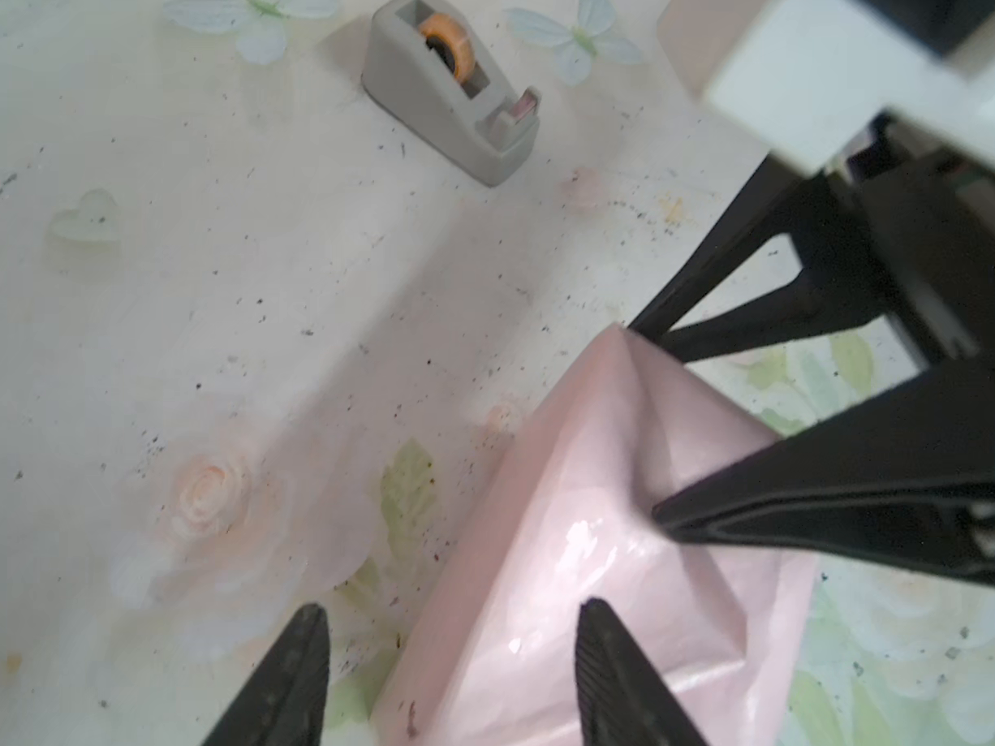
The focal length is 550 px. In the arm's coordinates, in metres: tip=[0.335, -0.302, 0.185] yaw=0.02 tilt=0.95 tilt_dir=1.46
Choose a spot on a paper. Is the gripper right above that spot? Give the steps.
Paper: pixel (548, 615)
Spot straight below the gripper: (386, 630)
Error right in the picture ≈ 0.031 m
Error up in the picture ≈ 0.003 m
Picture right, in the arm's axes = (cos(yaw), sin(yaw)) = (cos(0.02), sin(0.02)) = (1.000, 0.020)
Picture up, in the arm's axes = (-sin(yaw), cos(yaw)) = (-0.020, 1.000)
Move = error right × picture right + error up × picture up = 0.031 × (1.000, 0.020) + 0.003 × (-0.020, 1.000) = (0.031, 0.004) m
Target = tip + move = (0.335, -0.302) + (0.031, 0.004) = (0.366, -0.298) m
Length of the move = √(0.031² + 0.004²) = 0.031 m
Lined up (within 0.02 m)? 0.031 ≥ 0.02, so no
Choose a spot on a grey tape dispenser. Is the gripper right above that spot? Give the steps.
Grey tape dispenser: pixel (450, 84)
Spot straight below the gripper: (386, 630)
Error right in the picture ≈ 0.024 m
Error up in the picture ≈ 0.276 m
Picture right, in the arm's axes = (cos(yaw), sin(yaw)) = (cos(0.02), sin(0.02)) = (1.000, 0.020)
Picture up, in the arm's axes = (-sin(yaw), cos(yaw)) = (-0.020, 1.000)
Move = error right × picture right + error up × picture up = 0.024 × (1.000, 0.020) + 0.276 × (-0.020, 1.000) = (0.018, 0.276) m
Target = tip + move = (0.335, -0.302) + (0.018, 0.276) = (0.353, -0.026) m
Length of the move = √(0.018² + 0.276²) = 0.277 m
Lined up (within 0.02 m)? 0.277 ≥ 0.02, so no
